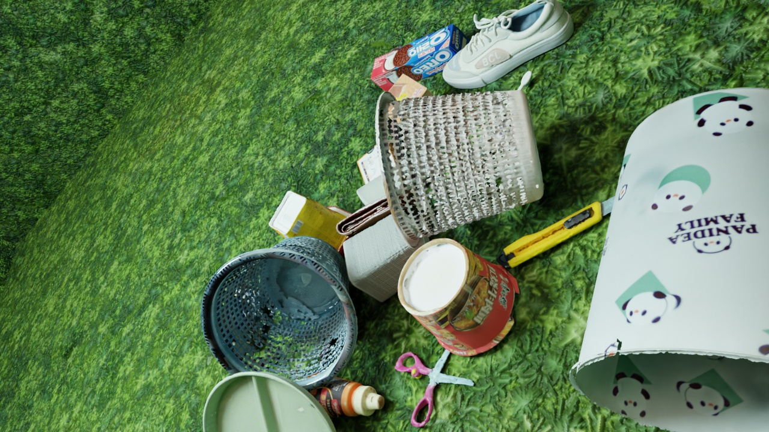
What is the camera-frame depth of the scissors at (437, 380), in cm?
75.0
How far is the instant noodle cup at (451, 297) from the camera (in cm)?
72.7
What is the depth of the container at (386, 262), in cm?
86.5
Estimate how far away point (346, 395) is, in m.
0.784
